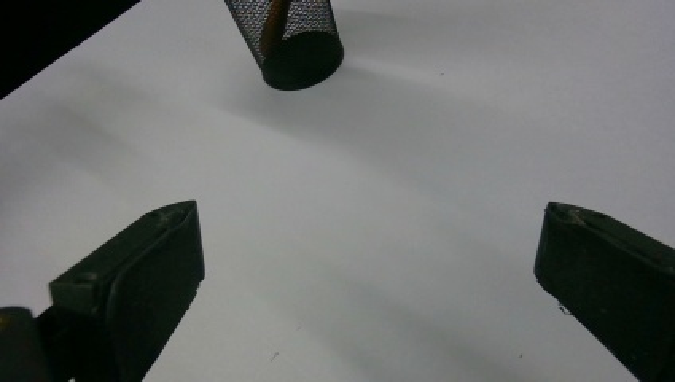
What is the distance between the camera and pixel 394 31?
33.0 cm

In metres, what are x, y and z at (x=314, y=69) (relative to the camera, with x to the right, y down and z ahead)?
(-0.020, -0.107, 0.305)

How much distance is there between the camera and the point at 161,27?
0.46 metres

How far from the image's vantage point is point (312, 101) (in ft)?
0.99

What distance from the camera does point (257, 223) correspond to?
24.3 cm

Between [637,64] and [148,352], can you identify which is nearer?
[148,352]

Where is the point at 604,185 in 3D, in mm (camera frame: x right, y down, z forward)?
(154, -3, 198)

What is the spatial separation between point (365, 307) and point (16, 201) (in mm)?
348

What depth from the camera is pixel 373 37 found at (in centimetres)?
33.3

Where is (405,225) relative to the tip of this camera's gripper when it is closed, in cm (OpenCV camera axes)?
(3.3, 1.5, 10.2)

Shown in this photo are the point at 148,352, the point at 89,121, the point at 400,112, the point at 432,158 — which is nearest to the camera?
the point at 148,352

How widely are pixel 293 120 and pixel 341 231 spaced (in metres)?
0.12

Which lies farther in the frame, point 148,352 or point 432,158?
point 432,158

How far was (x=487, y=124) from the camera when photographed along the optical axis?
0.793 ft

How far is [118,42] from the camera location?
465mm

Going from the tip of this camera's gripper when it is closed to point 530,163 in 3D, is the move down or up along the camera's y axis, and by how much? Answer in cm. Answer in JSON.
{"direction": "up", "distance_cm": 2.4}

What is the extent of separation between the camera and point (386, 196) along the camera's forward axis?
0.754ft

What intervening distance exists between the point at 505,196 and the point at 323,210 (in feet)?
0.38

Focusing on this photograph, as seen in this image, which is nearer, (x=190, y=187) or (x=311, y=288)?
(x=311, y=288)

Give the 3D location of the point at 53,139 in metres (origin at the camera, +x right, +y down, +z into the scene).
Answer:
(-0.305, -0.055, 0.369)

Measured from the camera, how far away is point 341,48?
0.32 m

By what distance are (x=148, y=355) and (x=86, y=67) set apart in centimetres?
51.3

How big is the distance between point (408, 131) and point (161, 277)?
216mm

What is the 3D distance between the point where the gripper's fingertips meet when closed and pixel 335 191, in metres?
0.13

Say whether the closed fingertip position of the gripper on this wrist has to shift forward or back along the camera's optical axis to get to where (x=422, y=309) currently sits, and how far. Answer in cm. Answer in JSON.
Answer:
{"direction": "forward", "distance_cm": 7.3}

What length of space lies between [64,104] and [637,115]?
548 mm

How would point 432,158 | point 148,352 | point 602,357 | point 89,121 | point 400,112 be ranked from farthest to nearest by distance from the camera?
point 89,121 → point 400,112 → point 432,158 → point 602,357 → point 148,352
